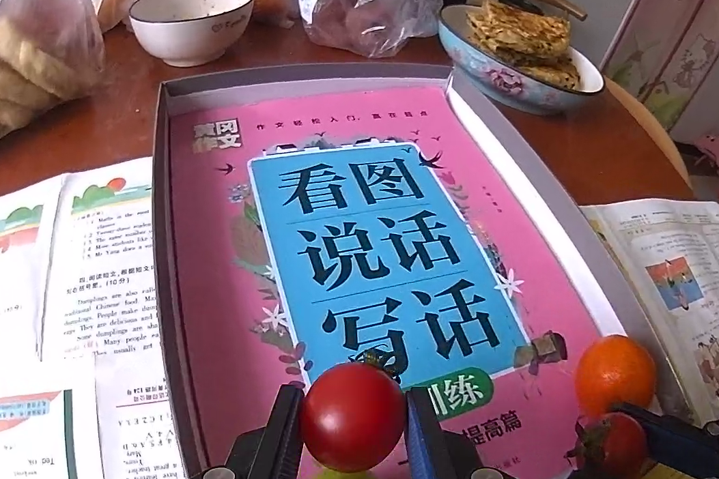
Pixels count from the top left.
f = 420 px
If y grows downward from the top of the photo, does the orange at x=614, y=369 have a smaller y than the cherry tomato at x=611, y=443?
yes
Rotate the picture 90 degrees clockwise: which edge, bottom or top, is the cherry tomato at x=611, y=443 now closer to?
bottom
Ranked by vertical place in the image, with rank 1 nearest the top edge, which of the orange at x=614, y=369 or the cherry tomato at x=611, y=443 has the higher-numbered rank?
the cherry tomato
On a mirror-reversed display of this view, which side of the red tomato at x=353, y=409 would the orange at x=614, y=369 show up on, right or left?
left
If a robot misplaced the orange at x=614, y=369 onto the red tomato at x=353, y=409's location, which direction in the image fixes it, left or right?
right
